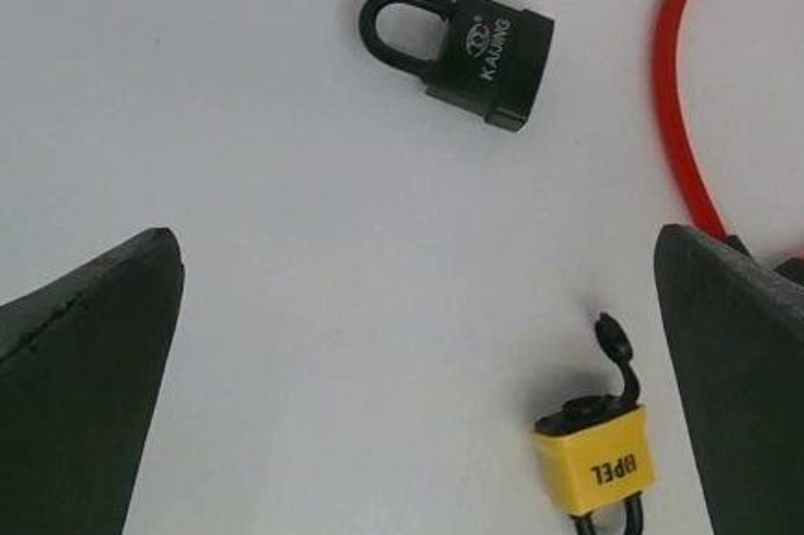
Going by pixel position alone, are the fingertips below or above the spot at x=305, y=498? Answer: above
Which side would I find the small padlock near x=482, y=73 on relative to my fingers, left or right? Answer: right
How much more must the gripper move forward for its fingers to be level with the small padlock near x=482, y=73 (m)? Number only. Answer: 0.174
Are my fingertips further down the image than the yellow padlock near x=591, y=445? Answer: no
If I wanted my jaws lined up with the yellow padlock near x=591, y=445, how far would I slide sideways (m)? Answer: right 0.068
